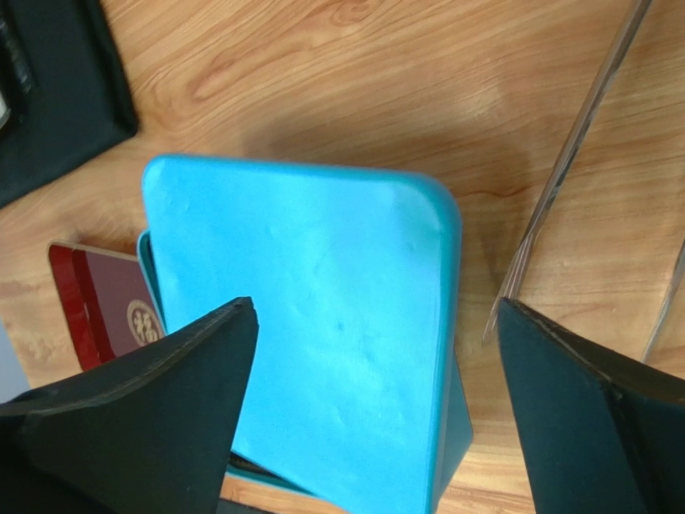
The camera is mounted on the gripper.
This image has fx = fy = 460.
distance from camera to the teal lid at <302, 321>? Reply in plain English. Answer: 228mm, roughly.
How far is the point at <490, 291> from me, looking through this camera? Reply in plain English. Answer: It's about 239mm away.
Tell me how far into the scene the point at <309, 487> sits, measured from the camera. Reply in plain English. Answer: I'd estimate 259mm.
